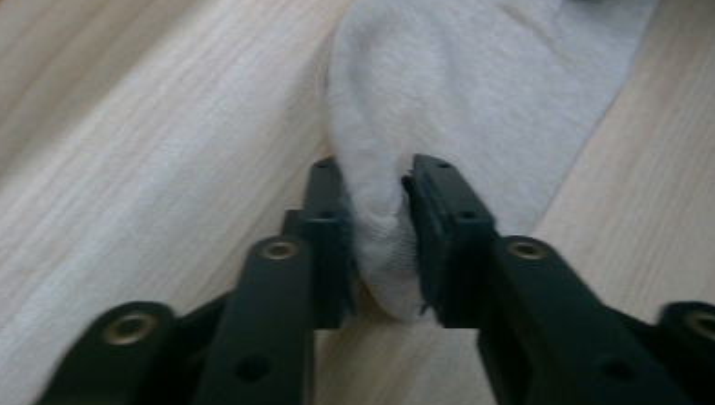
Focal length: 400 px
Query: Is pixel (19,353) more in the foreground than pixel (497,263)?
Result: no
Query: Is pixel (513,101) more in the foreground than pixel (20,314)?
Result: no
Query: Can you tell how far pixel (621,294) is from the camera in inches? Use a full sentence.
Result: Measured from the camera, pixel (621,294) is 4.6 inches away.
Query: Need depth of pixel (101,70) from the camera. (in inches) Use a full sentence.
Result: From the look of it, pixel (101,70) is 4.3 inches from the camera.
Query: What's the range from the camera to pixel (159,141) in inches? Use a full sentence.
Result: The distance between the lens and pixel (159,141) is 4.2 inches.
